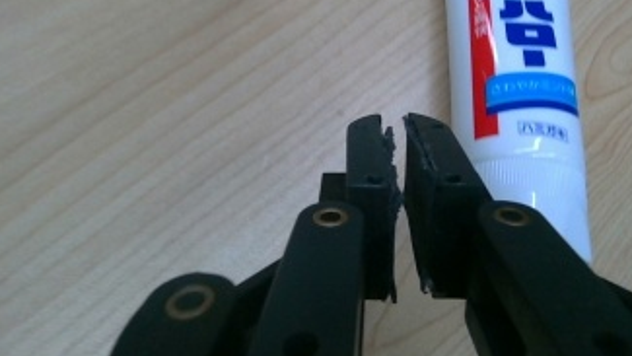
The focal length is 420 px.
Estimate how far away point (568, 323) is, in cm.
5.0
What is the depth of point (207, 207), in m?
0.15
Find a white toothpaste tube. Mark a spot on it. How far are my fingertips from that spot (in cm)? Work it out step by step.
Where the fingertips would meet: at (386, 154), depth ≈ 11.4 cm
White toothpaste tube: at (518, 127), depth ≈ 12.4 cm
Ahead = object depth − fingertip depth = 12.4 − 11.4 = 1.0 cm
Right of the fingertips ≈ 4.0 cm
Down from the fingertips ≈ -0.7 cm
Total distance = √(ahead² + right² + down²) = √(1.0² + 4.0² + (-0.7)²) = 4.2 cm
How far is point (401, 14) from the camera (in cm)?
18.2
